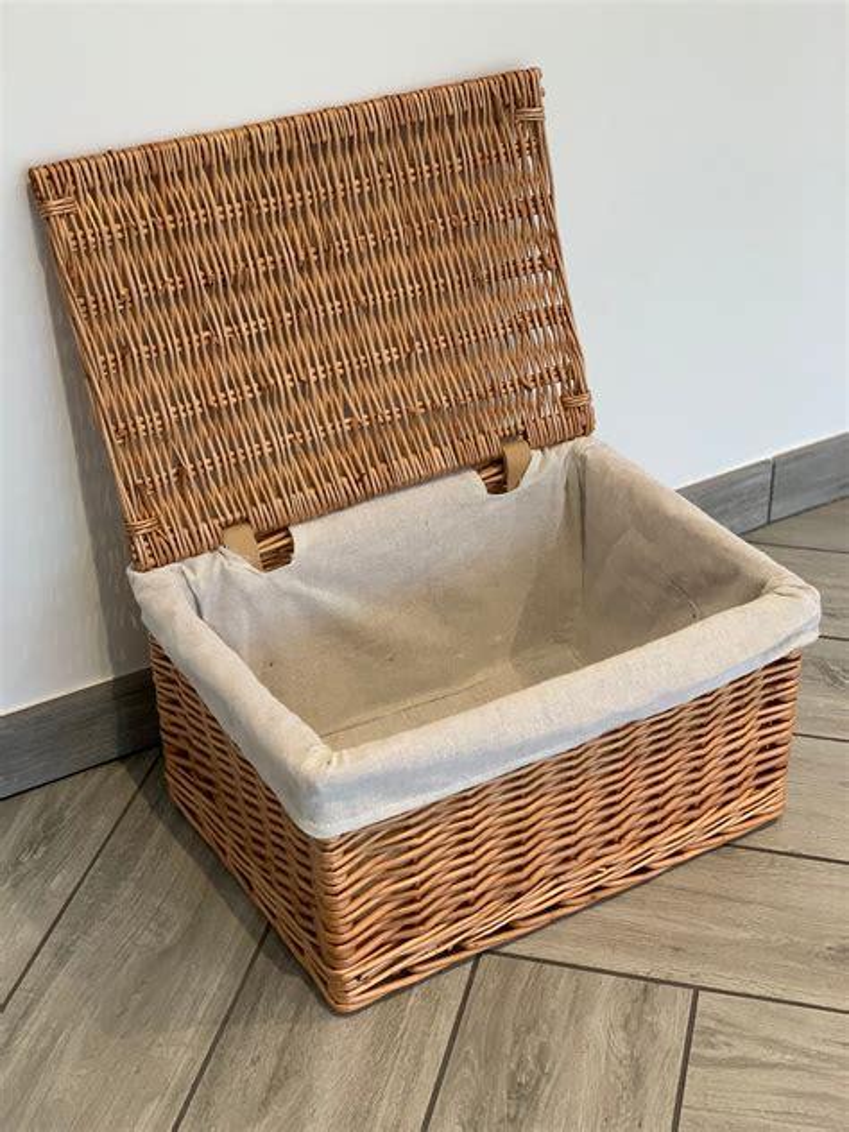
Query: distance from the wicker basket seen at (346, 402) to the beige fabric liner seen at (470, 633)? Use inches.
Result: around 9.7 in
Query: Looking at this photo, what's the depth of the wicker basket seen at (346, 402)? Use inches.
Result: around 74.3 in
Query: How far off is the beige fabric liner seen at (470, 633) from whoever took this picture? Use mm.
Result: around 2014 mm
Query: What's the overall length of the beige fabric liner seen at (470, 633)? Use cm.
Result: around 49.1 cm
